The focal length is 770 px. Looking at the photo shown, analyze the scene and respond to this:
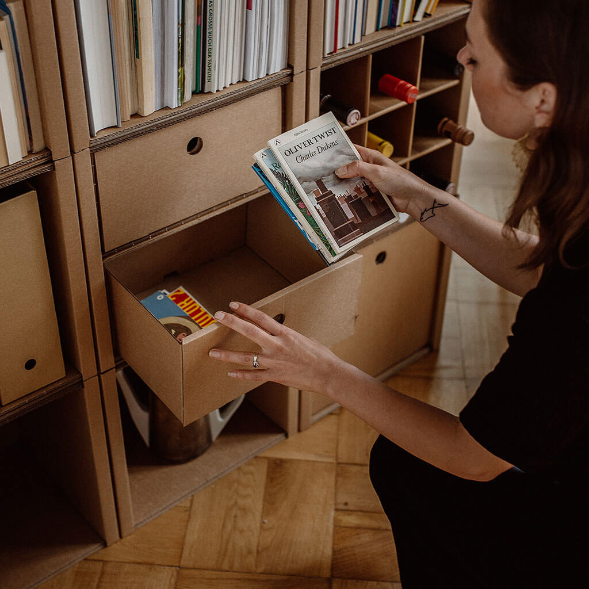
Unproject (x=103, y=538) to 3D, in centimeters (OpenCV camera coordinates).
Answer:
(-39, 50, 157)

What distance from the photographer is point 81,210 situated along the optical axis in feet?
3.68

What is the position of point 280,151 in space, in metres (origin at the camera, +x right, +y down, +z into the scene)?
(-0.02, -0.22, 1.20)

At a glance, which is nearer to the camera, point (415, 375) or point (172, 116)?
point (172, 116)

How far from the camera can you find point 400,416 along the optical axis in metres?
1.09

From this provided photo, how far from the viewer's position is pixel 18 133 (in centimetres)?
101

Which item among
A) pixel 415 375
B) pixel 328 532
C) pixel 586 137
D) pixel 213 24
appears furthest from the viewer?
pixel 415 375

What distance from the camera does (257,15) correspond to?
1182mm

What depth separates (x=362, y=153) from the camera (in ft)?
4.39

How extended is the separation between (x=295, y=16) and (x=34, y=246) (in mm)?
541

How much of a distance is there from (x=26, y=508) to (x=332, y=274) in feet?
2.86

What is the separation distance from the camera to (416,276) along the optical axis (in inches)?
73.0

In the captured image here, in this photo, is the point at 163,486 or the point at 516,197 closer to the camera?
the point at 516,197

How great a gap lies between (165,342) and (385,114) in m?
0.79

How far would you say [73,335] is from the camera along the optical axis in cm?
126

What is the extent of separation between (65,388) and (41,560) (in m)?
0.44

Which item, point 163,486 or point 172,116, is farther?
point 163,486

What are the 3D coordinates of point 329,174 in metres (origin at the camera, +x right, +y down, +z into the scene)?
(0.06, -0.19, 1.25)

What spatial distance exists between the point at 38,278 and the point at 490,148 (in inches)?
89.1

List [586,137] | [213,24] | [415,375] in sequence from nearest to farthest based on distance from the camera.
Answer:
[586,137]
[213,24]
[415,375]

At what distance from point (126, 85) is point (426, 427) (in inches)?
25.2

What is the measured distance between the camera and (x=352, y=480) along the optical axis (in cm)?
172

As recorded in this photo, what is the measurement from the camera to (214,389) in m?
1.25
